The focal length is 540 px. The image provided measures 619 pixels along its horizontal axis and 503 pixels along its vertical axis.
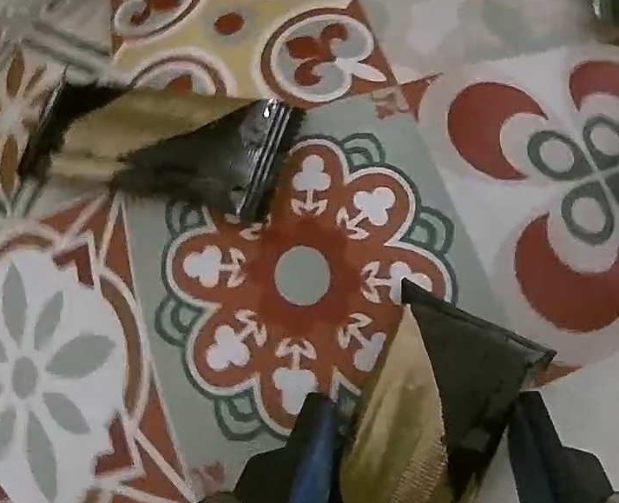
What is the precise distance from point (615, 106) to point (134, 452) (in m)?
0.176

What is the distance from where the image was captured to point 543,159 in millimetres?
143

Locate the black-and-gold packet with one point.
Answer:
(437, 439)

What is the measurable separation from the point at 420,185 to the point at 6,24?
202 millimetres

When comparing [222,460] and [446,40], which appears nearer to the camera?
[222,460]

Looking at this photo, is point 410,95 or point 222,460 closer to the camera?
point 222,460

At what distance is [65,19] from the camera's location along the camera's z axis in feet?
0.636

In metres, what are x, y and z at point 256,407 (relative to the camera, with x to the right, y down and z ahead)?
(-0.014, 0.038, 0.129)

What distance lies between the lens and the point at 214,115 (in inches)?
5.99

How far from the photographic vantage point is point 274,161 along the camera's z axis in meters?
0.147

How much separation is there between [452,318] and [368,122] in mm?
66

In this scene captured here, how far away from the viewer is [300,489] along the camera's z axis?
0.088 metres

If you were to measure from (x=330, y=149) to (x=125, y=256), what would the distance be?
2.63 inches

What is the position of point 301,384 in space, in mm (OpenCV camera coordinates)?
(-3, 33, 130)

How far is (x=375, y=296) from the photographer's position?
0.135 m

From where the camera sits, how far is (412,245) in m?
0.139

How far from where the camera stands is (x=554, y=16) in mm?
163
